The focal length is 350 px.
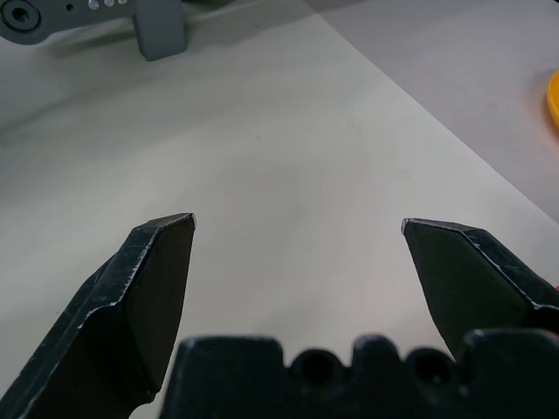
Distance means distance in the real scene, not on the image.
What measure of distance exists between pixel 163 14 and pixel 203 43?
1.88 inches

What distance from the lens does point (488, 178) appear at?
25.3 centimetres

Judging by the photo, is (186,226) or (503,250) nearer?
(503,250)

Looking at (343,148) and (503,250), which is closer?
(503,250)

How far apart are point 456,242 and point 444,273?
1.0 cm

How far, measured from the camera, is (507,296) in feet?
0.204

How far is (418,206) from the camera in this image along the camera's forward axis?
8.74 inches

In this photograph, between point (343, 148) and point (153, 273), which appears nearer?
point (153, 273)

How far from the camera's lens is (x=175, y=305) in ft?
0.266

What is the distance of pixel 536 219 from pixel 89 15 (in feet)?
1.103

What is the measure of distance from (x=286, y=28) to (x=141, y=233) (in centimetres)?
32.6

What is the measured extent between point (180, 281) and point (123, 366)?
0.027 metres

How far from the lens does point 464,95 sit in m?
0.317

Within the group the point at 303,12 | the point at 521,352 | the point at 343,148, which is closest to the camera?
the point at 521,352

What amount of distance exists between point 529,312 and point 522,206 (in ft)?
0.740

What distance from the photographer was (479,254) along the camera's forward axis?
69 millimetres

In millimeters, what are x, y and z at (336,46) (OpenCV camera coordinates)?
(59, -157, 332)

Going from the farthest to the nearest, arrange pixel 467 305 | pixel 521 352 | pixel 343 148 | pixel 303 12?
pixel 303 12 → pixel 343 148 → pixel 467 305 → pixel 521 352

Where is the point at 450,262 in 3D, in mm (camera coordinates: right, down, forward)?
(40, 12, 79)

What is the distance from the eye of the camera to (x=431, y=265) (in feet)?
0.289

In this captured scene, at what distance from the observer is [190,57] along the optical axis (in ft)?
0.957

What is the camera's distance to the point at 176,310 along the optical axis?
3.22 inches

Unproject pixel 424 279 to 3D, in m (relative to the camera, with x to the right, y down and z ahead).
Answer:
(0.040, 0.019, 0.092)
